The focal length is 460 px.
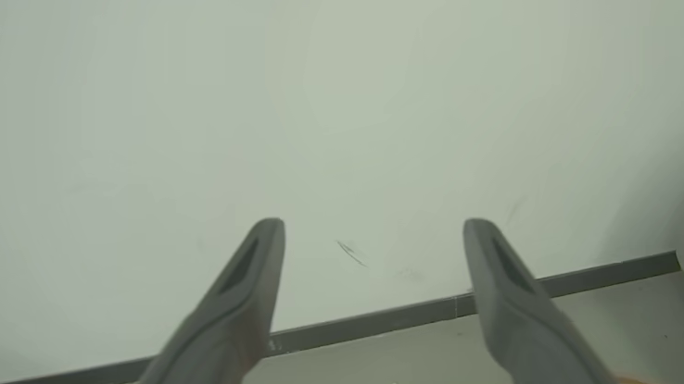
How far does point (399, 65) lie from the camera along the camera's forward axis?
54.4 cm

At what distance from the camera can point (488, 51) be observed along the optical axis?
1.772 ft

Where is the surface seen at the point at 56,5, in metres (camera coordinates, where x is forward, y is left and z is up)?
(0.495, 0.308, 0.202)

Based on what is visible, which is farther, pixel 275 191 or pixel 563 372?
pixel 275 191

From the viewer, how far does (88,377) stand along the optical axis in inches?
29.22

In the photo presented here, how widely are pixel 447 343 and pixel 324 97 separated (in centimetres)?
41.9

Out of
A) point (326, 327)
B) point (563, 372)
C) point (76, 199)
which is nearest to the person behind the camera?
point (563, 372)

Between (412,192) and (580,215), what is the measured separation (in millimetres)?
273

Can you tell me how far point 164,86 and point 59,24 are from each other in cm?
12.4

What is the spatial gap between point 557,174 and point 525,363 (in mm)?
626

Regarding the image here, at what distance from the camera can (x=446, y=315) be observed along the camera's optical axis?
0.74m

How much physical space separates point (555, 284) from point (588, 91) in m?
0.33

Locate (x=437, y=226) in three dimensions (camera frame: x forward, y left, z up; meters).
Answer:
(0.663, -0.141, -0.051)

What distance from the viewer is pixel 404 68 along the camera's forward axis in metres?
0.55

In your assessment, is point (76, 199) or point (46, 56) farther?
point (76, 199)

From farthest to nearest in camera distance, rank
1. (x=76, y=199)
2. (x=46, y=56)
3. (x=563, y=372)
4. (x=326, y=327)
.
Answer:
(x=326, y=327), (x=76, y=199), (x=46, y=56), (x=563, y=372)

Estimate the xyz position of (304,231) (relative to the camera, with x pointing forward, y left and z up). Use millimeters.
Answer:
(653, 52, -57)

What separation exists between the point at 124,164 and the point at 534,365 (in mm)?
601

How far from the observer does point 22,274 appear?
0.66m

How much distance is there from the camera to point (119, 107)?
55.4 centimetres

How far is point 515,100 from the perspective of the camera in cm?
57.2

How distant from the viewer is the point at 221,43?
1.716ft
